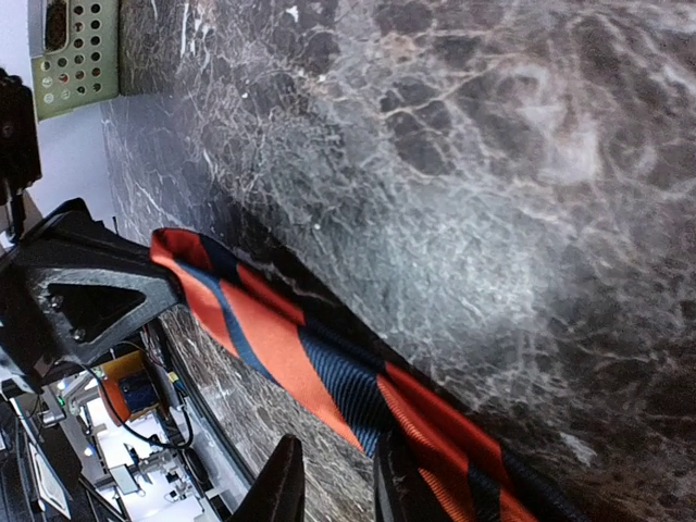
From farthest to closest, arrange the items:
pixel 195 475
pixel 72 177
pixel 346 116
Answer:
1. pixel 195 475
2. pixel 72 177
3. pixel 346 116

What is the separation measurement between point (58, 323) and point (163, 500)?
3.94 metres

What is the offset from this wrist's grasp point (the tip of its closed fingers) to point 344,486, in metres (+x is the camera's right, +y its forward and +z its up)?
(0.002, 0.045, -0.044)

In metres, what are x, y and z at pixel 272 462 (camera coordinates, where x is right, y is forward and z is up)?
(-0.015, 0.076, -0.046)

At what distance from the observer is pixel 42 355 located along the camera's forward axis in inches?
5.76

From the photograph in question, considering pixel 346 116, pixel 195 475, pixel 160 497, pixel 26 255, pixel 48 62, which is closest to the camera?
pixel 346 116

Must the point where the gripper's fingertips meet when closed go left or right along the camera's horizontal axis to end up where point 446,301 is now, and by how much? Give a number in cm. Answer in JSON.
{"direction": "right", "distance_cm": 2.1}

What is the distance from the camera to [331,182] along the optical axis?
0.09 metres

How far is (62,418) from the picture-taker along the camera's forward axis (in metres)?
0.73

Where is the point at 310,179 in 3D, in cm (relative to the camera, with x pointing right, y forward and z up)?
(-0.7, 9.4, 2.1)

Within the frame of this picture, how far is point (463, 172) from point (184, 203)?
16.6cm

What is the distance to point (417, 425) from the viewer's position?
3.05 inches

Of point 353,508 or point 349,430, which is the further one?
point 353,508

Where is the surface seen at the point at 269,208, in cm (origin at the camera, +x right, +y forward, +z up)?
(-2.2, 11.5, 1.7)

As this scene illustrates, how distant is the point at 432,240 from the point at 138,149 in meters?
0.27

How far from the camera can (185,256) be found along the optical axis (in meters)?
0.14

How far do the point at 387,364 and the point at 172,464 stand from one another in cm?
370.0

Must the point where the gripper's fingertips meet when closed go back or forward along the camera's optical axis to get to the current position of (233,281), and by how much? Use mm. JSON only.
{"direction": "forward", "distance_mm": 34}

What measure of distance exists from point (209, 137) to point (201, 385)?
9.95 inches

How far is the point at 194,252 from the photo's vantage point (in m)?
0.14

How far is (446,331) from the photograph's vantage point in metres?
0.07

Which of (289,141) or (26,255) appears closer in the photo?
(289,141)

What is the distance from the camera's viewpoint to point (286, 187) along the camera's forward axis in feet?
0.34

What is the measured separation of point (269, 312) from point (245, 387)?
0.369 feet

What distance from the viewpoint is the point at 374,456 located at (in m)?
0.09

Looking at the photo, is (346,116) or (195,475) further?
(195,475)

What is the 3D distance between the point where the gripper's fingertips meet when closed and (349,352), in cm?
2.8
